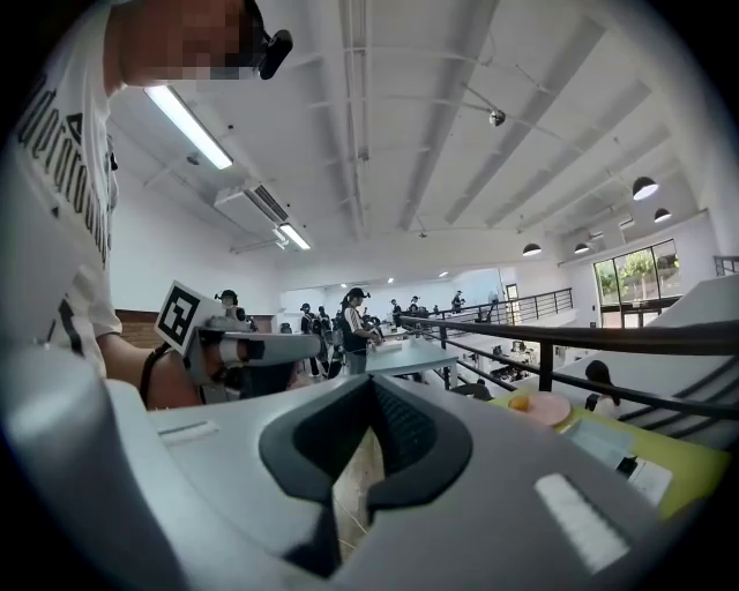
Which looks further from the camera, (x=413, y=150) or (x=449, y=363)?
(x=413, y=150)

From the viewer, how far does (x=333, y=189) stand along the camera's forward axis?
3.054 m

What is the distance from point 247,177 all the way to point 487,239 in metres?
6.426

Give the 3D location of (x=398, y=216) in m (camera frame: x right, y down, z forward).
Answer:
(0.677, -1.872, 4.518)

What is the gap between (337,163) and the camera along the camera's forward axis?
2.441 meters

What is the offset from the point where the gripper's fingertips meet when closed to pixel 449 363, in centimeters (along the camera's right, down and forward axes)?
(66.2, 61.9, 125.8)

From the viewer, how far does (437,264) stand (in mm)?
5040

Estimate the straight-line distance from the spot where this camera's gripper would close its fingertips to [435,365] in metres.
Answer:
1.521

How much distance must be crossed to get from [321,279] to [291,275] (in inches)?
38.16

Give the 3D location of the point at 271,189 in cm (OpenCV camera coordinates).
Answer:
(-177.4, -166.3, 255.7)

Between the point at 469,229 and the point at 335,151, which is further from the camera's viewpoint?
the point at 469,229

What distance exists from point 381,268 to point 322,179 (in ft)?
9.537

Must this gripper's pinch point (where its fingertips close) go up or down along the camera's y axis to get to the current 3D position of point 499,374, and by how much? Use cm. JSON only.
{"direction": "down", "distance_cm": 307.5}

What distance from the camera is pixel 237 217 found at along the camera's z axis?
220.7cm

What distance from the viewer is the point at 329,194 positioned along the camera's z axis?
315.4cm

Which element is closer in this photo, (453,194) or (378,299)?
(453,194)

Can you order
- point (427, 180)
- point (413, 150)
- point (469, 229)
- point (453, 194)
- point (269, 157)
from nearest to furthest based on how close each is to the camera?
point (269, 157) < point (413, 150) < point (427, 180) < point (453, 194) < point (469, 229)

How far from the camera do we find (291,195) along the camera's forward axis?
289.9 cm

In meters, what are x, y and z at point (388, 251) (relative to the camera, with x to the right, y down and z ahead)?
(0.431, -1.016, 5.066)

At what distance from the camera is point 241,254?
3.619m

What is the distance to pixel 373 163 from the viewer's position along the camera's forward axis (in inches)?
103.55

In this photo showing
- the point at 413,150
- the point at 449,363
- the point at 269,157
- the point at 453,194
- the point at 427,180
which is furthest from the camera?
the point at 453,194

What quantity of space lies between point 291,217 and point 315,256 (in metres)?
1.699

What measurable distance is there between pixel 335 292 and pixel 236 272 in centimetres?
302.4

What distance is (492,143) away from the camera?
7.410ft

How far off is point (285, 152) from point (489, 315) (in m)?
6.831

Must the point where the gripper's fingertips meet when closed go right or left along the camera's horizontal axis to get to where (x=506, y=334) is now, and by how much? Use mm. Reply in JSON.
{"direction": "right", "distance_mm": 833}
